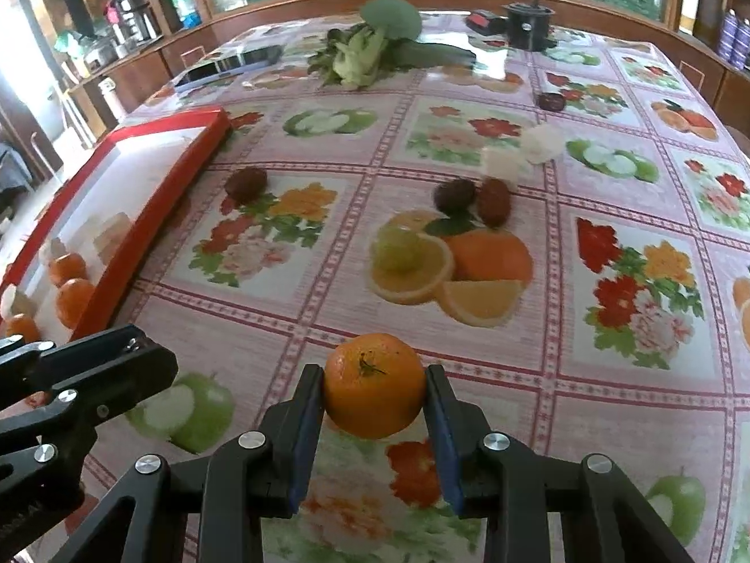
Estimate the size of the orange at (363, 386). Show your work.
Actual span ≈ 3.2 cm
Opposite edges: (323, 386), (425, 386)
Apparent span = 425 - 323 = 102 px
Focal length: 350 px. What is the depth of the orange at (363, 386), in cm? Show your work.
Distance = focal length × actual span / apparent span = 350 × 3.2 / 102 = 11.0 cm
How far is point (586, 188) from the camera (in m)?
0.201
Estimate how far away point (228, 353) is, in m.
0.172
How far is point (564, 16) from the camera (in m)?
0.769
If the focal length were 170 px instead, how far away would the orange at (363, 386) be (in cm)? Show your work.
Distance = focal length × actual span / apparent span = 170 × 3.2 / 102 = 5.3 cm
